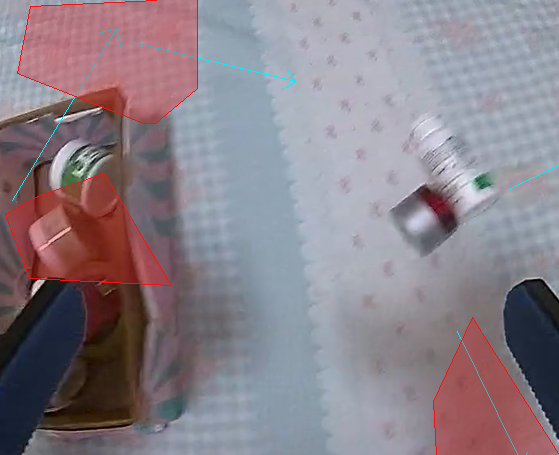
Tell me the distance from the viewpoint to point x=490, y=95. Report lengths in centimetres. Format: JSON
{"value_cm": 47.9}
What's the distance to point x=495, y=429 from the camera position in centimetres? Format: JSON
{"value_cm": 37.8}
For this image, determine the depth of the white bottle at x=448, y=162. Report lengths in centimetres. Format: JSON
{"value_cm": 42.9}
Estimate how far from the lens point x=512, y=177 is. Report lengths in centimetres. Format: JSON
{"value_cm": 44.8}
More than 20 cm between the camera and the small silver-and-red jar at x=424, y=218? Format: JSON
{"value": true}
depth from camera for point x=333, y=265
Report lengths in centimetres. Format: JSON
{"value_cm": 45.6}
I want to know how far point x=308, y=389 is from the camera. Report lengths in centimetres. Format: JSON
{"value_cm": 42.2}
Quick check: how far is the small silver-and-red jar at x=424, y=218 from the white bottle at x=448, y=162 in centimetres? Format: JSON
{"value_cm": 5.7}
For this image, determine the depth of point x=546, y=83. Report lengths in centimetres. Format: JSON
{"value_cm": 46.9}
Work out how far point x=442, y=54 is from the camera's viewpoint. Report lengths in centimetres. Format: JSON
{"value_cm": 50.5}
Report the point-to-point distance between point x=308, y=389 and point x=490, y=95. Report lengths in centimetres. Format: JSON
{"value_cm": 34.7}
